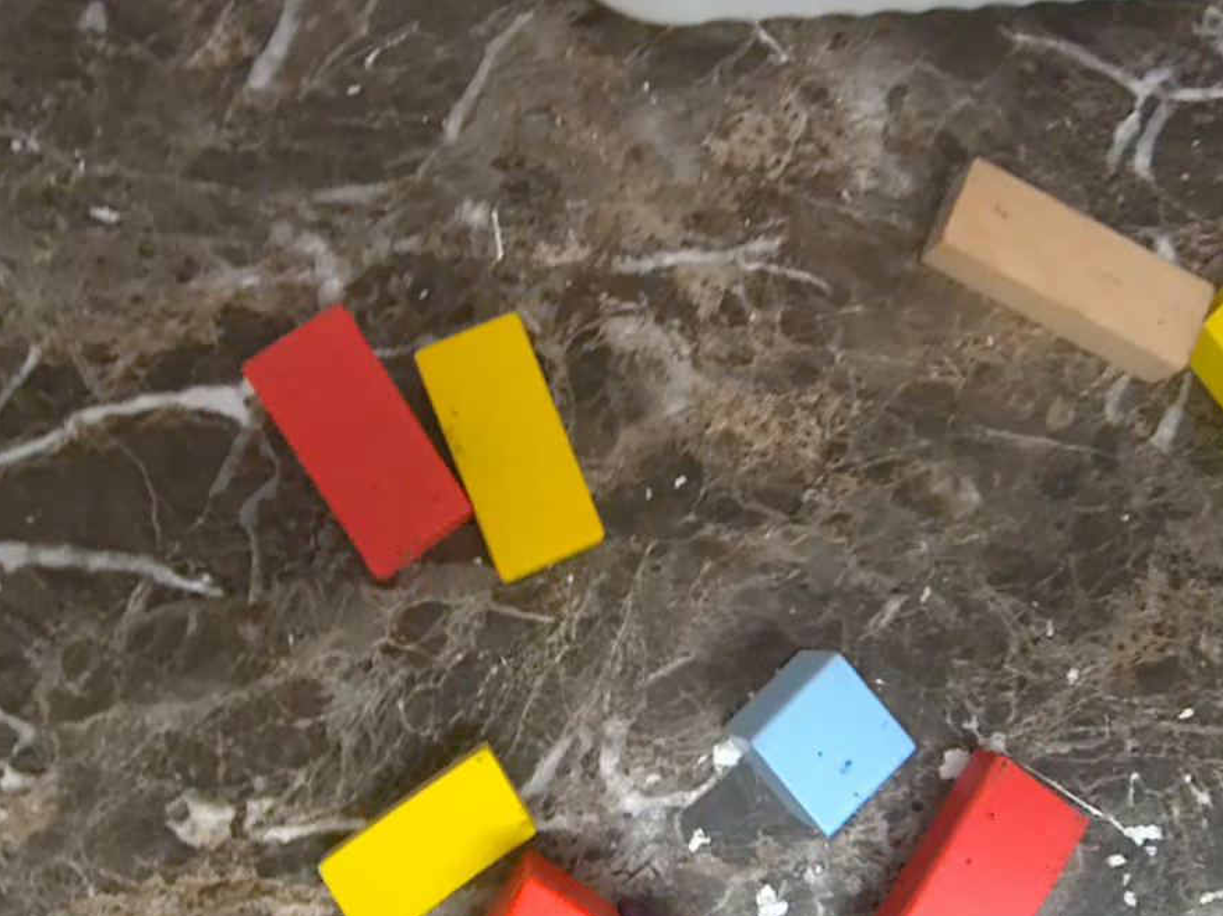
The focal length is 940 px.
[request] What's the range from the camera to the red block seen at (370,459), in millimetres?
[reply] About 233 mm.
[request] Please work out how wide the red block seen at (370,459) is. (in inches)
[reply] About 1.1 in.
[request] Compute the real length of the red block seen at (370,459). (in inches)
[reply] About 2.4 in.
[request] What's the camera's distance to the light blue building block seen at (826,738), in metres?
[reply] About 0.224 m.
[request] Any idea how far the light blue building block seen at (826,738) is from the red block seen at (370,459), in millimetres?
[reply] About 128 mm.
